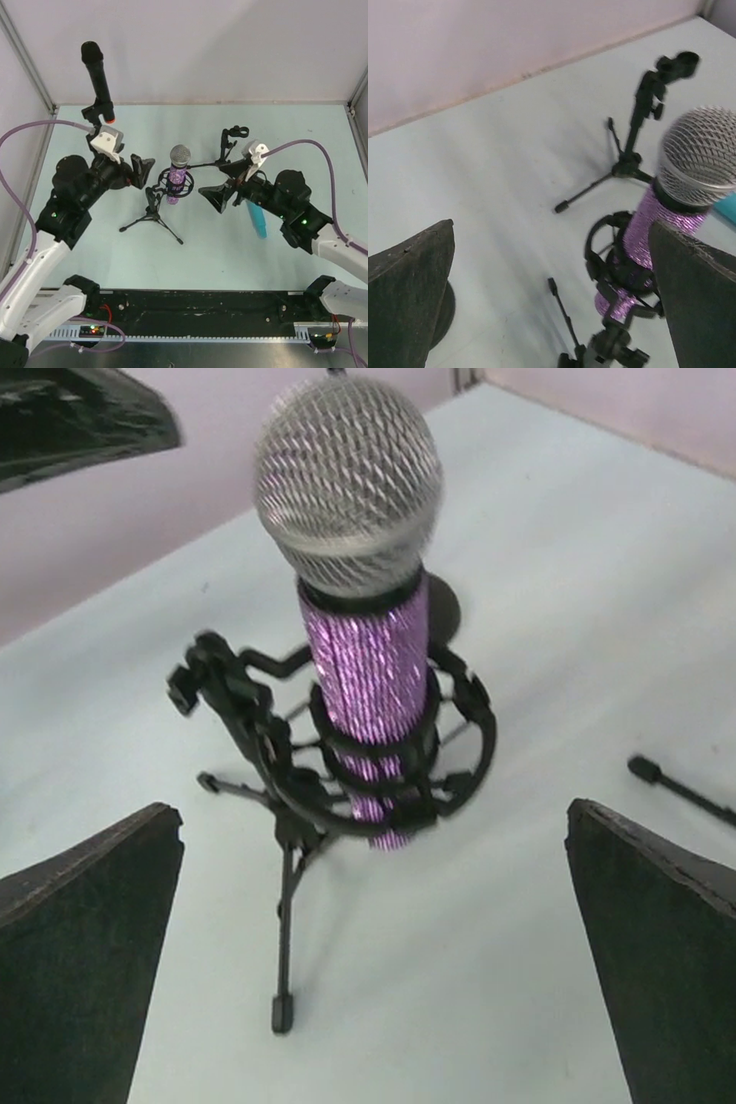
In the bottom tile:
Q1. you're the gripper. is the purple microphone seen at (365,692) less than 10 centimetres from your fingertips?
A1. Yes

